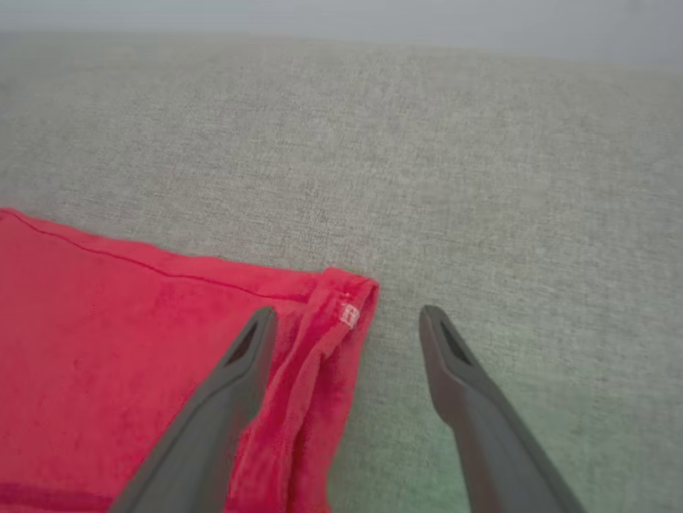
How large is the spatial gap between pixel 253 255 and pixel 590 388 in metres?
0.140

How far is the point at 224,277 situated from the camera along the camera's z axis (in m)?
0.139

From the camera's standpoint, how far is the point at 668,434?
11.7 centimetres

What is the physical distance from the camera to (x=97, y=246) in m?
0.155

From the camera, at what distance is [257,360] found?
84mm

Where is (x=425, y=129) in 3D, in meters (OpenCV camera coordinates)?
(0.044, -0.066, 0.181)

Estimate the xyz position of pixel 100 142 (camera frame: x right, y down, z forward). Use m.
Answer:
(-0.134, -0.064, 0.190)

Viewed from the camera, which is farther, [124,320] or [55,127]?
[55,127]

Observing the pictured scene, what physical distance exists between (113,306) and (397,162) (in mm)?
140

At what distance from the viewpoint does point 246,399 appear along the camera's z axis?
7.8cm

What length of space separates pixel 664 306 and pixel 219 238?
0.186 metres

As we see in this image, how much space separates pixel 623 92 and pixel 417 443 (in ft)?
0.704

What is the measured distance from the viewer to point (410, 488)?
0.378ft

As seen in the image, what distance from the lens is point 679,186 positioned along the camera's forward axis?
0.521ft

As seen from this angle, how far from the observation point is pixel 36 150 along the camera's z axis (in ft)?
0.632

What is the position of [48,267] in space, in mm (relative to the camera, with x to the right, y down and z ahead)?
(-132, 5, 153)

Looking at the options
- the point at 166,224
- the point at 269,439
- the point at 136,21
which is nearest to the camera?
the point at 269,439

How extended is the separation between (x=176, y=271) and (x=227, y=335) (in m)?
0.038

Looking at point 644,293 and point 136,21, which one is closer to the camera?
point 644,293

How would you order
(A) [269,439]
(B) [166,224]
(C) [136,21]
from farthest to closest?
(C) [136,21]
(B) [166,224]
(A) [269,439]

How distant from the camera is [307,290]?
13.2 cm

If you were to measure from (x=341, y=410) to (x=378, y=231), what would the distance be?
0.075 m
